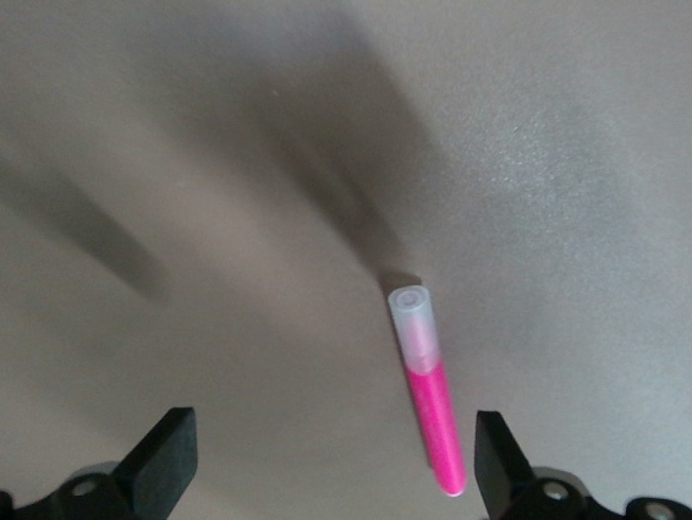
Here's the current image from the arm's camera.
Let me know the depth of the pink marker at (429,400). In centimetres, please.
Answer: Maybe 20.8 centimetres.
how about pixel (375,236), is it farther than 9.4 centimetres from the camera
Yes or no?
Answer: yes
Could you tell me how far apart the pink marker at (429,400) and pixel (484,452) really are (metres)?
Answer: About 0.072 metres, straight-line.
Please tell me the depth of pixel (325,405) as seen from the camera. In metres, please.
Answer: About 0.226 metres.
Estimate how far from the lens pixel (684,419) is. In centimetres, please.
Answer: Roughly 23.0 centimetres from the viewpoint.
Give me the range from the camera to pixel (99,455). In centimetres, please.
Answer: Estimated at 25.0 centimetres.
